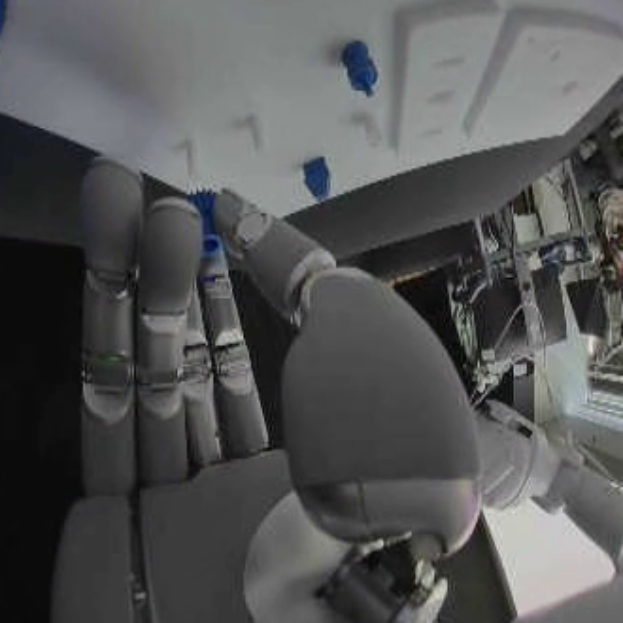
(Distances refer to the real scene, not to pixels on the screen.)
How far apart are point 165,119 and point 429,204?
389 mm

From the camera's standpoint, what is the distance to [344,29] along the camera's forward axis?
0.276 ft

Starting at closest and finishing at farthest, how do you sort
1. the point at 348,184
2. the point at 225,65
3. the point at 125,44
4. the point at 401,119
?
the point at 125,44
the point at 225,65
the point at 401,119
the point at 348,184

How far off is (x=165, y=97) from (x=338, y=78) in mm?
86

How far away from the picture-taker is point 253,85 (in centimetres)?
10.2

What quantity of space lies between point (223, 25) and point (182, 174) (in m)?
0.096

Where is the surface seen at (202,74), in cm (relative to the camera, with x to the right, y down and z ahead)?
(-4.4, -8.3, 8.6)

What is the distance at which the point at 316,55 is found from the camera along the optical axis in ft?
0.312

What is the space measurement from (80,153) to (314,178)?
0.156 meters

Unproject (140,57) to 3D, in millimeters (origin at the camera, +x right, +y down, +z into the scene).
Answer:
(-62, -80, 64)

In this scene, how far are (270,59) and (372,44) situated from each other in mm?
48

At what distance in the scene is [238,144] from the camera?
0.459ft

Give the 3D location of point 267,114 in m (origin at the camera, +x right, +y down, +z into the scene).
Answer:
(-0.022, -0.087, 0.123)

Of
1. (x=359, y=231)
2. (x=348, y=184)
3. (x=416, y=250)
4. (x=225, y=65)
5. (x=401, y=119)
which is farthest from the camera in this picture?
(x=416, y=250)

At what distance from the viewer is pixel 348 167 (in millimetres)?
207

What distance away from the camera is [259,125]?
0.418 feet

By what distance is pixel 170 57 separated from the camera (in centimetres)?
7.1

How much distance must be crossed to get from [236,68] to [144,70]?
0.132 feet

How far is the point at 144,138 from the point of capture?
0.340ft

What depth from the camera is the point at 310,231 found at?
0.368 m

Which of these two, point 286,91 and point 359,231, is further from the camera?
point 359,231

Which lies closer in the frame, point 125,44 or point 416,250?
point 125,44

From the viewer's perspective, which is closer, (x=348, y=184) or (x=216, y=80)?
(x=216, y=80)
